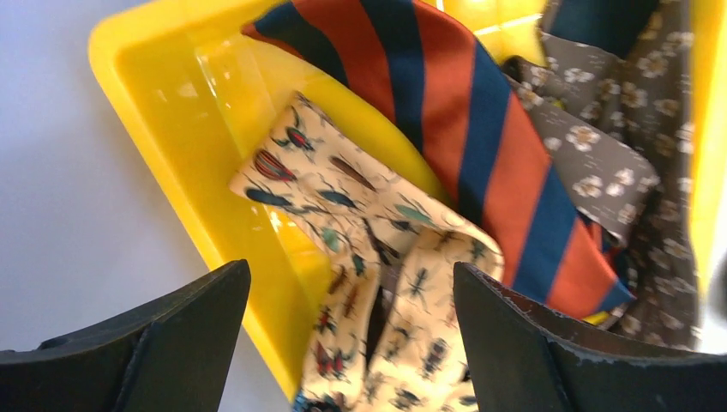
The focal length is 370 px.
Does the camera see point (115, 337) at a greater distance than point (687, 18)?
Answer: No.
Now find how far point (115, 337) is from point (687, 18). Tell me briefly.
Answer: The actual distance between point (687, 18) and point (115, 337) is close to 20.1cm.
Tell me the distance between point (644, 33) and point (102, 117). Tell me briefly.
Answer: The straight-line distance between point (644, 33) and point (102, 117) is 24.4cm.
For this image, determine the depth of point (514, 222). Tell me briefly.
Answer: Looking through the camera, point (514, 222) is about 18.0cm away.
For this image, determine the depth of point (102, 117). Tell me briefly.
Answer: Point (102, 117) sits 17.4cm from the camera.
